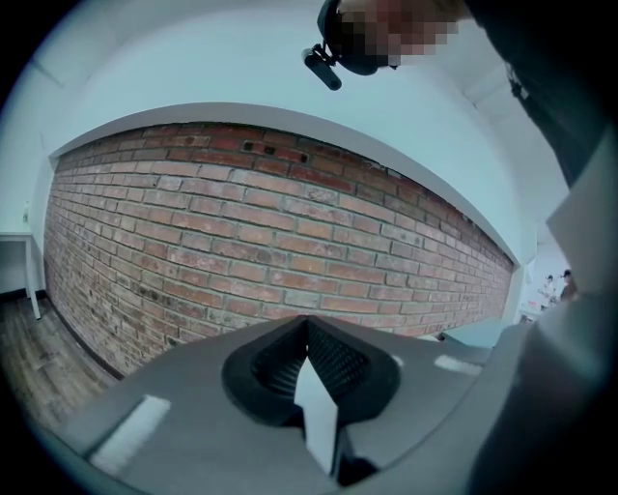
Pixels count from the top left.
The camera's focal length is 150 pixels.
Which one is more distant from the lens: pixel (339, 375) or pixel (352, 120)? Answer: pixel (352, 120)
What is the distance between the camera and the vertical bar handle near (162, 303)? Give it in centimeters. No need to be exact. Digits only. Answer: not in this picture
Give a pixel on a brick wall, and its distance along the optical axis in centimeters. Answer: (241, 243), 41cm
